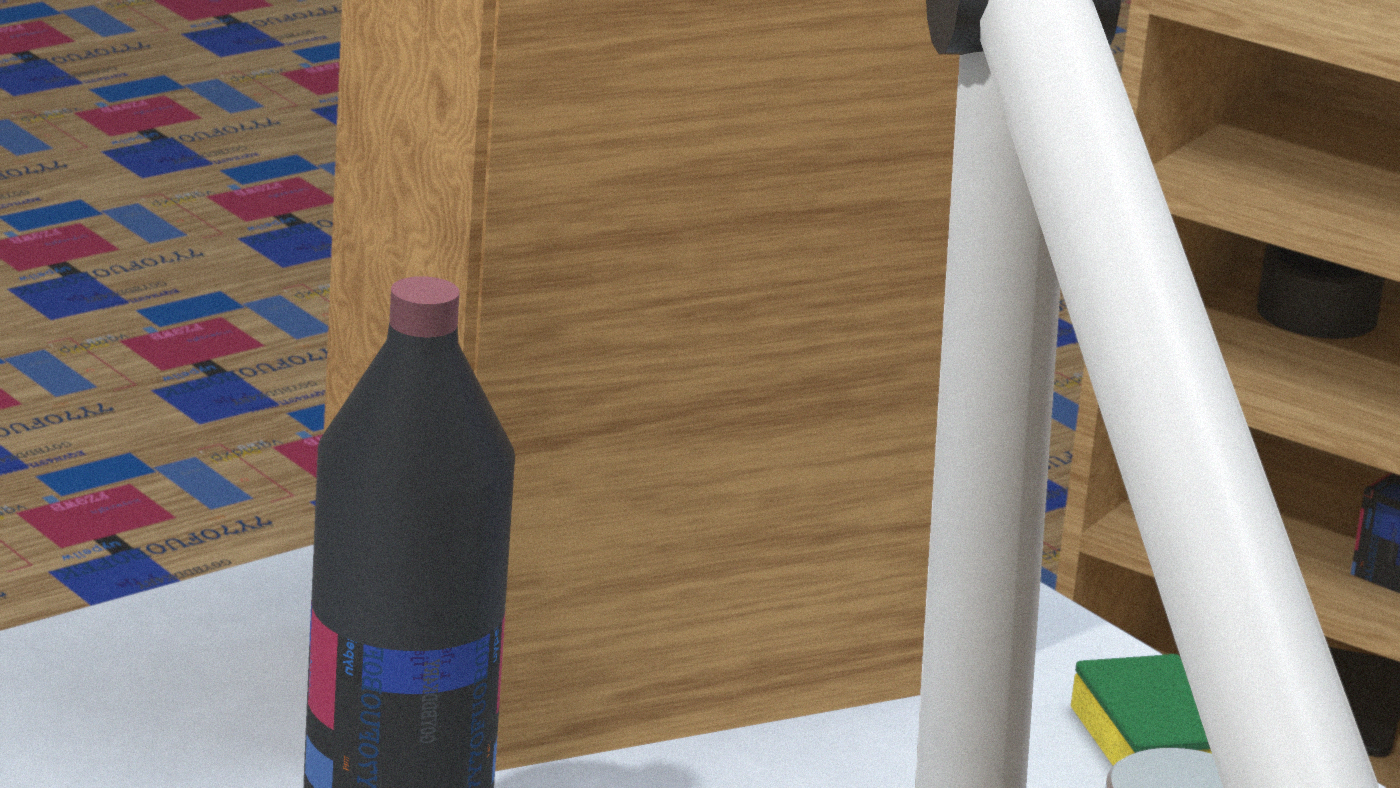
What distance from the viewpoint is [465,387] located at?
1.805m

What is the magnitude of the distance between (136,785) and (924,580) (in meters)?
0.417

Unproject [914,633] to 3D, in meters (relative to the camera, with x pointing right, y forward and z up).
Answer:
(0.111, 2.126, -0.124)

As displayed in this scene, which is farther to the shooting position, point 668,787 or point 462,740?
point 668,787

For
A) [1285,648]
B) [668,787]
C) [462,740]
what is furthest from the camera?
[668,787]

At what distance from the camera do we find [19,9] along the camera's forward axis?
504.3 centimetres

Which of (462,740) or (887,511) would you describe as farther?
(887,511)

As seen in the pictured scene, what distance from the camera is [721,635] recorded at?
2.069 meters

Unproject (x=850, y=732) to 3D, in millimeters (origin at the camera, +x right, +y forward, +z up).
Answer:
(77, 2103, -173)

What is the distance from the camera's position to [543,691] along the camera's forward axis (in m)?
2.033

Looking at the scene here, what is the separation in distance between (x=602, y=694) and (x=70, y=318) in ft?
7.448

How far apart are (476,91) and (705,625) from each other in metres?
0.330

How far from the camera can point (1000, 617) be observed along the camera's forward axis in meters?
1.586

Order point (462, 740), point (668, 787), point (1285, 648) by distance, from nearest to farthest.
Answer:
point (1285, 648), point (462, 740), point (668, 787)

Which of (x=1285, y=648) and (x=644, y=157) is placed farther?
(x=644, y=157)

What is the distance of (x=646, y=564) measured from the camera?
6.657ft

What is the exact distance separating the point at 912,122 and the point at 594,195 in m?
0.170

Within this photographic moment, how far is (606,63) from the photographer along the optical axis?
189.8 centimetres

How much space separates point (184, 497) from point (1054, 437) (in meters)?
0.889

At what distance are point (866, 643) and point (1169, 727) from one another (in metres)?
0.161

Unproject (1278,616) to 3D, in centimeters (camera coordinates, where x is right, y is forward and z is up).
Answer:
(17.7, 125.9, -6.8)

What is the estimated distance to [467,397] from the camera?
1805 millimetres

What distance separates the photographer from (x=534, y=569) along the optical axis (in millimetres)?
2000
